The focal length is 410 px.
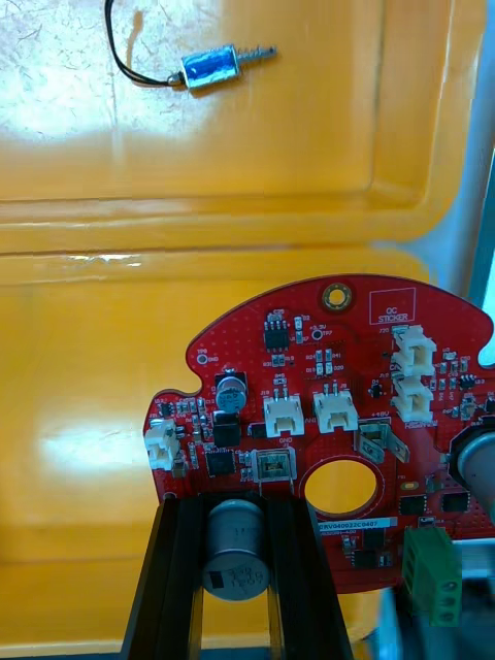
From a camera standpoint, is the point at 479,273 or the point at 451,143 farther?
the point at 479,273

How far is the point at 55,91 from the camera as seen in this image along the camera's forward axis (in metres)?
0.228

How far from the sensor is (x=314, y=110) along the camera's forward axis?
0.236m

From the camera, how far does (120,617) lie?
320 mm

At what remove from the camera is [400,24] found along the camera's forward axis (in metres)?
0.214

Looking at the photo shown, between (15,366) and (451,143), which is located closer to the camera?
(451,143)

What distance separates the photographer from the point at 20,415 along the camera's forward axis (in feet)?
0.993

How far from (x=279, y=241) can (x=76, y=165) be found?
13.7cm

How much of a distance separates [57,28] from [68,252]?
0.128 metres

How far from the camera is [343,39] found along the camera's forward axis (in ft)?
0.733

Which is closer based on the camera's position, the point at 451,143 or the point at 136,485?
the point at 451,143

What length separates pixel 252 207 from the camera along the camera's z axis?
219 millimetres

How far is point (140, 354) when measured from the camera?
287mm

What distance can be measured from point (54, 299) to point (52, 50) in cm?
14.6

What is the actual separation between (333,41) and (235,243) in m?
0.133

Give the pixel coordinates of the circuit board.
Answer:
(331, 413)

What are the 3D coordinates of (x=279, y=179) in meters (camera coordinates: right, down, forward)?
(0.026, -0.086, 0.249)

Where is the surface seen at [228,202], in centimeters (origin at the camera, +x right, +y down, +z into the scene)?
(-0.5, -7.0, 24.1)
